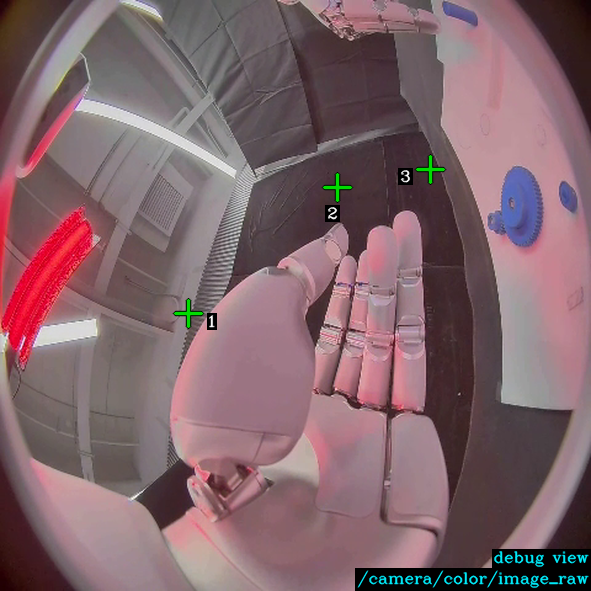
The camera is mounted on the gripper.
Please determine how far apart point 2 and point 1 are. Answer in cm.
169.4 cm
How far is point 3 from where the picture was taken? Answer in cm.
71.3 cm
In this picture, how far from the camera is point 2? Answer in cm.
99.6 cm
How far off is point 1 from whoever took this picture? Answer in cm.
156.6 cm
